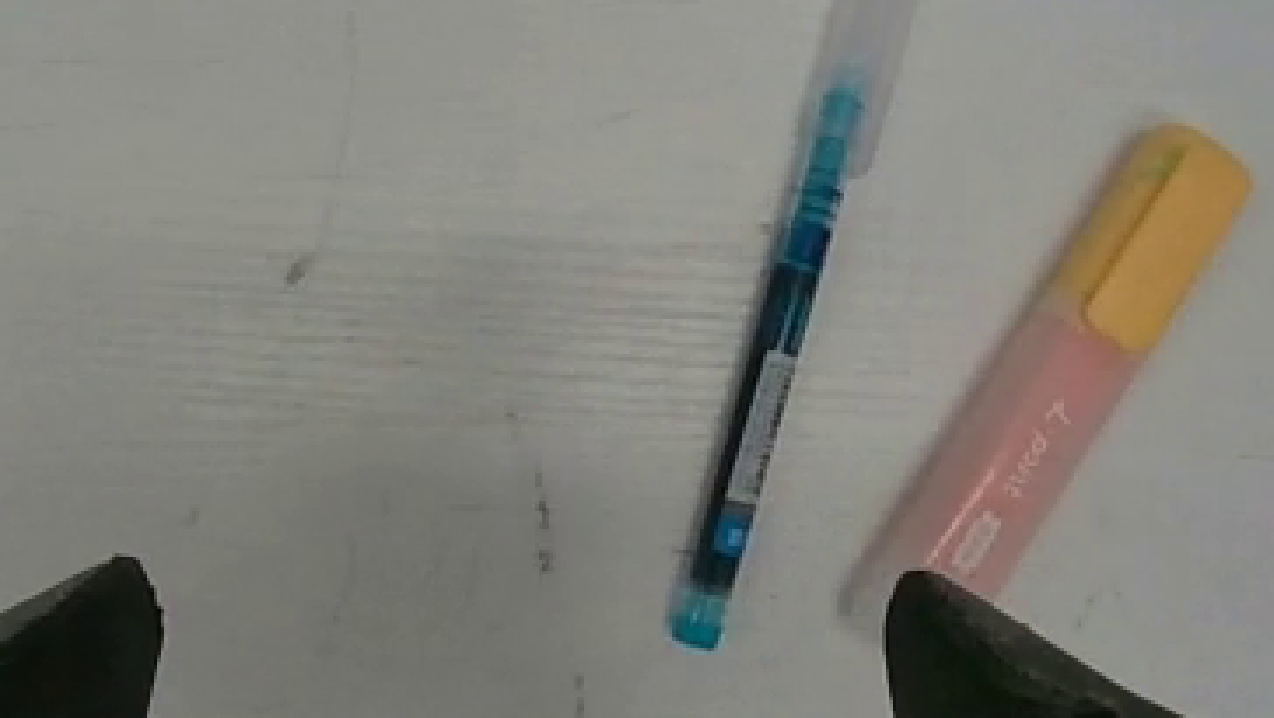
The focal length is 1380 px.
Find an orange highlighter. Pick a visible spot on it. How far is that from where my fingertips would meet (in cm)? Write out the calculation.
Where the fingertips would meet: at (516, 604), depth: about 14.9 cm
Orange highlighter: at (967, 520), depth: about 26.9 cm
Forward = object depth - fingertip depth = 26.9 - 14.9 = 12.0 cm
Right of the fingertips: about 8.3 cm
Down from the fingertips: about -0.3 cm
Distance = sqrt(forward^2 + right^2 + down^2) = sqrt(12.0^2 + 8.3^2 + (-0.3)^2) = 14.6 cm
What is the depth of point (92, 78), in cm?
26.1
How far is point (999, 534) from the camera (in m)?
0.27
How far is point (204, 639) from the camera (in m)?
0.27
